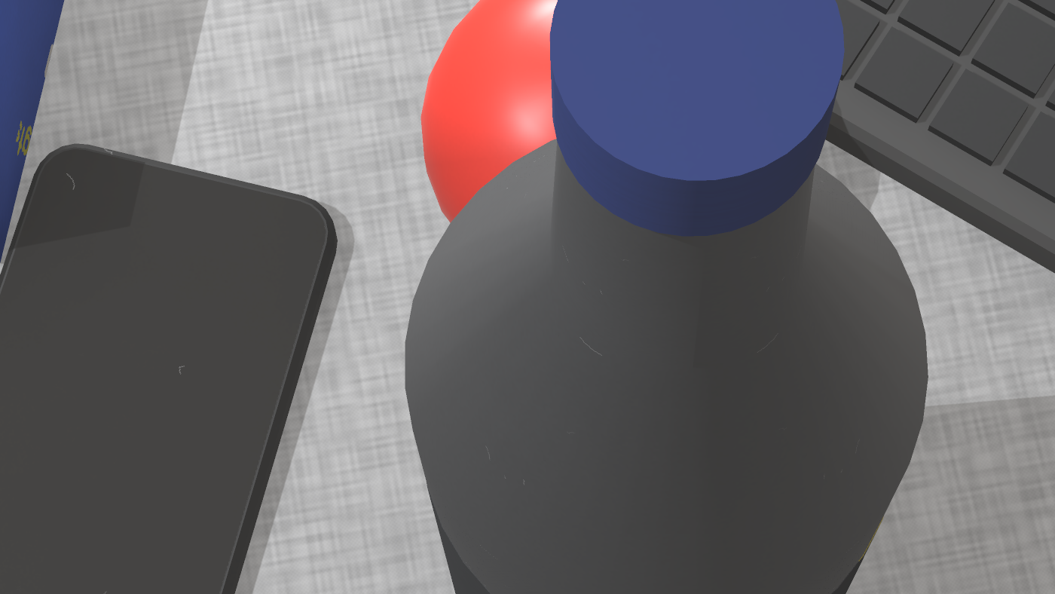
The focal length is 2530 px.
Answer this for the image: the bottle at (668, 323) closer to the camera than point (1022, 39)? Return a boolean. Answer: True
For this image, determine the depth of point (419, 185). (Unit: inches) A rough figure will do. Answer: 23 inches.
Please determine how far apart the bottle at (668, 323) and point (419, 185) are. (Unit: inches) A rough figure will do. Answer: 11 inches.
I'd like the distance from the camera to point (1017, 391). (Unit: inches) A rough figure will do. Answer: 22 inches.
